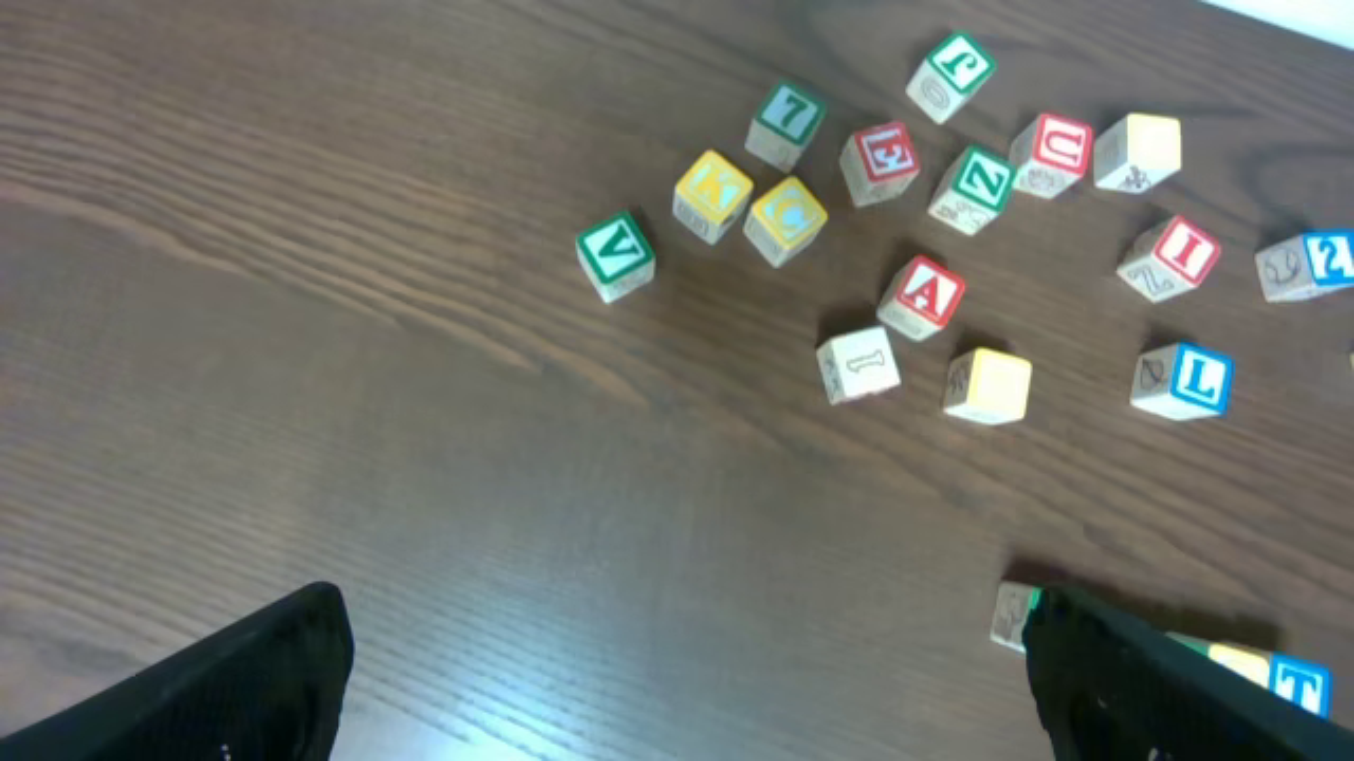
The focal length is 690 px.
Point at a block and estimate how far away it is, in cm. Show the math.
Location: (957, 70)
Edge pixels: (929, 56), (971, 97)
Span in the image = √((971 − 929)² + (97 − 56)²) = 59 px
Real span ≈ 3.2 cm
Depth = focal length × real span ÷ span in the image = 690 × 3.2 ÷ 59 = 37.4 cm
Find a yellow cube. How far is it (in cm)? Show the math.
Location: (711, 193)
Edge pixels: (688, 225), (734, 167)
Span in the image = √((734 − 688)² + (225 − 167)²) = 74 px
Real span ≈ 3.7 cm
Depth = focal length × real span ÷ span in the image = 690 × 3.7 ÷ 74 = 34.5 cm
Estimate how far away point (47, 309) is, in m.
0.35
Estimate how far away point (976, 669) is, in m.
0.35
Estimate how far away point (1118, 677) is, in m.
0.08
